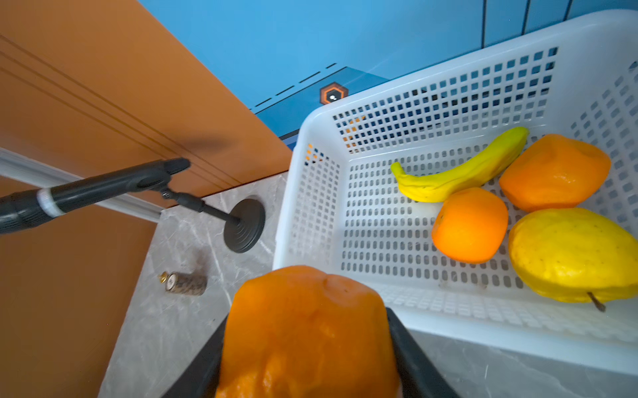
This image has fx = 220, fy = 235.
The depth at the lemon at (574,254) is 6.6 inches.
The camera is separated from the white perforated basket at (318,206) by 13.6 inches.
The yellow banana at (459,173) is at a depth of 10.6 inches.
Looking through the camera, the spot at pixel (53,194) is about 11.4 inches away.
